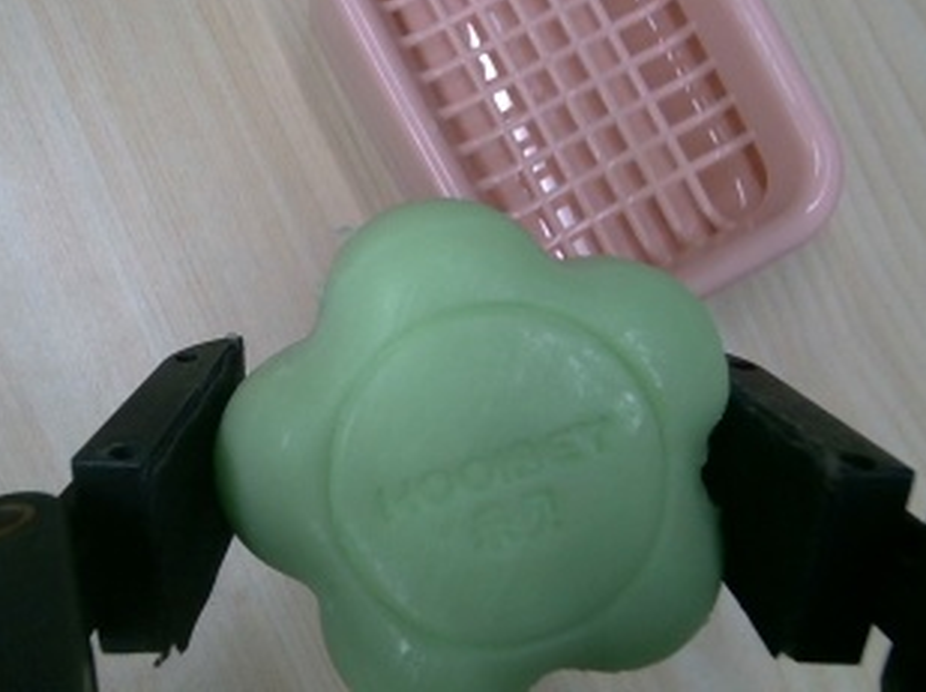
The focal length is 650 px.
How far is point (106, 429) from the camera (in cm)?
7.2
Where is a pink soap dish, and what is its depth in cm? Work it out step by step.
Pixel: (576, 115)
Endpoints: (406, 133), (831, 133)
Size in pixels = 831 − 406 = 425 px
Physical size ≈ 9.2 cm
Depth = focal length × physical size / size in pixels = 650 × 9.2 / 425 = 14.1 cm
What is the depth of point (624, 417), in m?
0.068
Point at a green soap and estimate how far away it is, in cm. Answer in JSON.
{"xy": [474, 459], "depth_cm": 6.8}
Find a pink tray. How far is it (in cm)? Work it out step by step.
Pixel: (789, 184)
Endpoints: (403, 133), (828, 133)
Size in pixels = 828 − 403 = 425 px
Physical size ≈ 9.2 cm
Depth = focal length × physical size / size in pixels = 650 × 9.2 / 425 = 14.1 cm
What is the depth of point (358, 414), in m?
0.069
